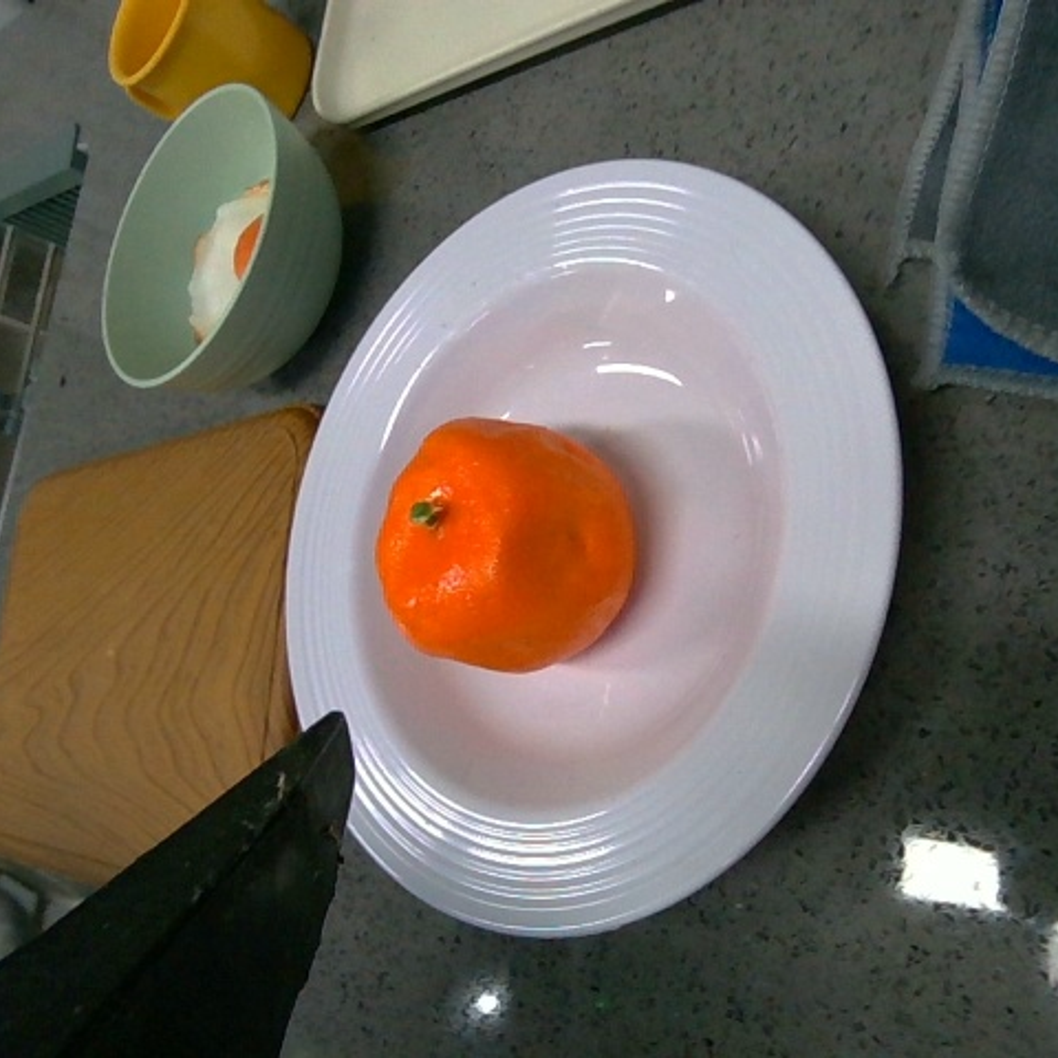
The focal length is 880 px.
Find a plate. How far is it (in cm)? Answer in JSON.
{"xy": [799, 378], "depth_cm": 21.1}
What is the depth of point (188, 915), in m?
0.07
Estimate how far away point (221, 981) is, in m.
0.07
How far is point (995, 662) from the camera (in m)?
0.20
